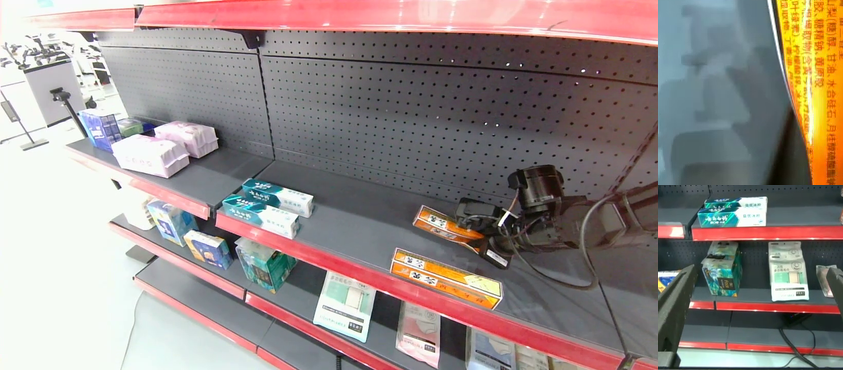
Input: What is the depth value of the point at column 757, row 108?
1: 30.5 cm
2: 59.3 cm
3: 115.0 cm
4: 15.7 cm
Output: 4
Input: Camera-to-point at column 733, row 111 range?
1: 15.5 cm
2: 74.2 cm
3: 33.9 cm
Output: 1
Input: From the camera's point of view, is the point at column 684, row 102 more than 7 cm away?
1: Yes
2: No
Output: 1
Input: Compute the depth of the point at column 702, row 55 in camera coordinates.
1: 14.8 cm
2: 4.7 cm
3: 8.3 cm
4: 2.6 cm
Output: 1
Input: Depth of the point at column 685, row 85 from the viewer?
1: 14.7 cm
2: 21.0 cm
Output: 1
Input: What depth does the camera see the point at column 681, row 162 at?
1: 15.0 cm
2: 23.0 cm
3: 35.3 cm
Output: 1
